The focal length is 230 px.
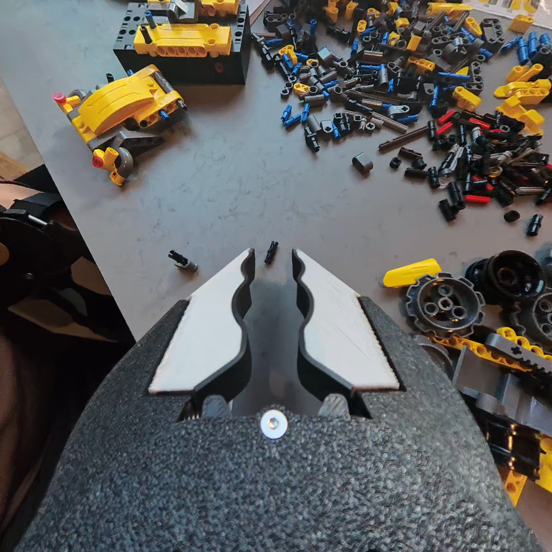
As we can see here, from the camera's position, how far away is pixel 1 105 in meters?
1.125

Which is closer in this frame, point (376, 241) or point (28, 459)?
point (376, 241)

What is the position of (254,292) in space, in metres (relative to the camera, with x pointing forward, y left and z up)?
(0.157, 0.015, -0.011)

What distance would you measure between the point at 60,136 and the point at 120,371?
0.237 m

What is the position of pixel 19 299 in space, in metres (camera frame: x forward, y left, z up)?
(0.198, 0.220, -0.020)

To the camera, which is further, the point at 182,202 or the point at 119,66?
the point at 119,66

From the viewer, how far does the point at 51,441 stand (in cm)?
21.8

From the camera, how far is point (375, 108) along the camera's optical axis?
0.189 meters

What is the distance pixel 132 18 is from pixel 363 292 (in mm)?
293

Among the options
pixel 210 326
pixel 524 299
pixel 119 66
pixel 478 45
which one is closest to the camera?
pixel 210 326

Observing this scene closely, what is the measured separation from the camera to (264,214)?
0.565 ft

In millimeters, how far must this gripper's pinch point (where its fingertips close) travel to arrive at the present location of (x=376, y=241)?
73

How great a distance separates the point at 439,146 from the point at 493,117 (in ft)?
0.172

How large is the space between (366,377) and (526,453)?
112 mm

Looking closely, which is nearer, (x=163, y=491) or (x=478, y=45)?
(x=163, y=491)

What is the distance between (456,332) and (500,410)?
40 mm

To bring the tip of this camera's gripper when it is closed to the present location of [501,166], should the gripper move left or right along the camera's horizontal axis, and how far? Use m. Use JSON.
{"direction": "right", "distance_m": 0.164}

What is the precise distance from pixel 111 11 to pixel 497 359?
0.445 metres

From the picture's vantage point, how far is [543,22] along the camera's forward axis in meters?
0.213

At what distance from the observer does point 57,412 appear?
0.230 m

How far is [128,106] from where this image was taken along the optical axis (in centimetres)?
16.9

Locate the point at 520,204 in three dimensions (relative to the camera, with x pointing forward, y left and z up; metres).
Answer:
(0.168, -0.177, 0.052)

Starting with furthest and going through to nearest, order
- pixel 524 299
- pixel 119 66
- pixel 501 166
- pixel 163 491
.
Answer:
pixel 119 66 → pixel 501 166 → pixel 524 299 → pixel 163 491

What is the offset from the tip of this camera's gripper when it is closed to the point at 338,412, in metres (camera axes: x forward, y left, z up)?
(-0.096, -0.016, -0.048)

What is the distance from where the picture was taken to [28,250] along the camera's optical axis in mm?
183

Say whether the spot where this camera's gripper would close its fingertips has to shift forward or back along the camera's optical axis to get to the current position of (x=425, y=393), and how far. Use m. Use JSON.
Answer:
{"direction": "back", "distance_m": 0.091}

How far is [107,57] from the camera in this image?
0.219m
